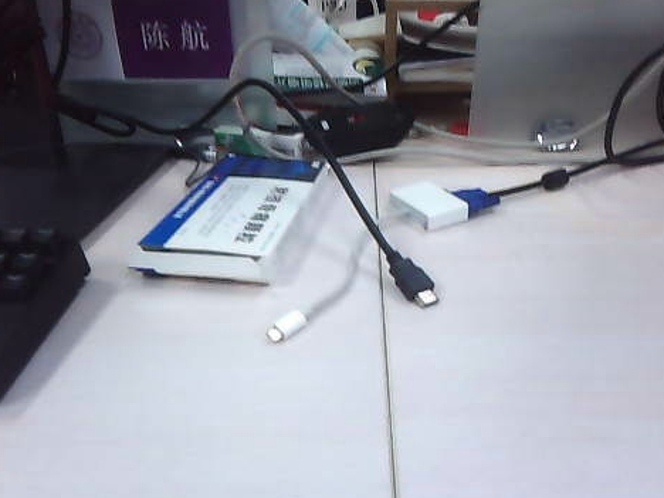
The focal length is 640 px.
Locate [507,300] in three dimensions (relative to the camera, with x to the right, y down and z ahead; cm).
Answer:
(11.1, 3.2, 40.7)

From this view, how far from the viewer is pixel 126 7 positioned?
608 millimetres

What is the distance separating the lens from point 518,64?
2.019 ft

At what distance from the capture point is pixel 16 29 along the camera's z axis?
1.828 feet

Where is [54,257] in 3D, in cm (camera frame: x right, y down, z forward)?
(-17.1, 0.5, 39.9)

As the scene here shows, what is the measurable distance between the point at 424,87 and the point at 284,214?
0.29 metres

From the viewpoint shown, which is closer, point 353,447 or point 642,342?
point 353,447

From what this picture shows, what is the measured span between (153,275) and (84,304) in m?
0.05

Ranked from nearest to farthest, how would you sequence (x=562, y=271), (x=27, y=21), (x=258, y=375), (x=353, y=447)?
(x=353, y=447) < (x=258, y=375) < (x=562, y=271) < (x=27, y=21)

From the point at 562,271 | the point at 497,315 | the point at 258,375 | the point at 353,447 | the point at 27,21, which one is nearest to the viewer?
the point at 353,447

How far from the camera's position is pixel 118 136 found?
66.0 centimetres

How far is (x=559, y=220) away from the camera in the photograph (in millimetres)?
507

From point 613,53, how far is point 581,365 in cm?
37.2

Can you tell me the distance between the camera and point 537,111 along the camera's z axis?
63.5 cm

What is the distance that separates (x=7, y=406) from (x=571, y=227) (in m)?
0.40

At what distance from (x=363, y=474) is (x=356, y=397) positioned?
2.02 inches

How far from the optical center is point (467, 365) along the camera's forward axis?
0.35 meters

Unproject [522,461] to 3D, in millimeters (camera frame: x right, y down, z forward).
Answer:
(86, 96, 287)

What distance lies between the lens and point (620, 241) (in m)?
0.47

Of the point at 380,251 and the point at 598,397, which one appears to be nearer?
the point at 598,397

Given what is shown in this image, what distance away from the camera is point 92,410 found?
0.32 m

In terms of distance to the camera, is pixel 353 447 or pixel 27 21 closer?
pixel 353 447

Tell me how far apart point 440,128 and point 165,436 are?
0.48 metres
